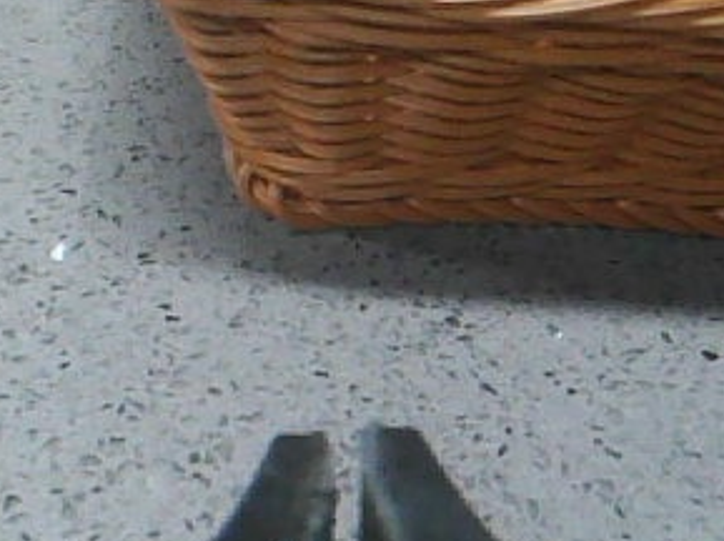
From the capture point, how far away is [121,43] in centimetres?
26.4

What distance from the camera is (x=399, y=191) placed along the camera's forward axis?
0.214 metres

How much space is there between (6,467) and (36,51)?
116 mm

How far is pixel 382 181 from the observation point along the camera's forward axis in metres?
0.210

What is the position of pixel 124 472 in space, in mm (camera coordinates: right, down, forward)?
(-33, 28, 171)

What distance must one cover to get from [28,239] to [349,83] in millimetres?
63

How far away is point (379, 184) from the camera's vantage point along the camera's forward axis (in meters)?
0.211

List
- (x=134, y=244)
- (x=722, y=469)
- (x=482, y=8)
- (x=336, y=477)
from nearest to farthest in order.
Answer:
(x=336, y=477), (x=482, y=8), (x=722, y=469), (x=134, y=244)

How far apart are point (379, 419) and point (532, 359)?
0.031m

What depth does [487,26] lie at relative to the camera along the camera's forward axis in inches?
6.79

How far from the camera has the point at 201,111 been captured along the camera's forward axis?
24.8 cm

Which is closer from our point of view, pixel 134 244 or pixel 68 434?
pixel 68 434

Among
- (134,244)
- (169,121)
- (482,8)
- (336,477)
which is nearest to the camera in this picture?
(336,477)

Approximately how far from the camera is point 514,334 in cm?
20.8

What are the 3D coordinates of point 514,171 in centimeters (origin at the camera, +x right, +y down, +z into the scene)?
(2.6, -1.7, 20.8)

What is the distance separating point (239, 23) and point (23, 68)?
8.7cm

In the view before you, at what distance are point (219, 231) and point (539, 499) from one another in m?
0.075

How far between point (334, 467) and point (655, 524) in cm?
9.0

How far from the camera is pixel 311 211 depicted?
218 mm

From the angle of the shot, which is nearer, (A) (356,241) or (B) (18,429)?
(B) (18,429)

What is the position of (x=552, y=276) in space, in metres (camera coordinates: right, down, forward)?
(0.034, 0.001, 0.222)

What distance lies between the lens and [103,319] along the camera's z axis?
19.5 cm

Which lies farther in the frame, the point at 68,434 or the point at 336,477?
the point at 68,434
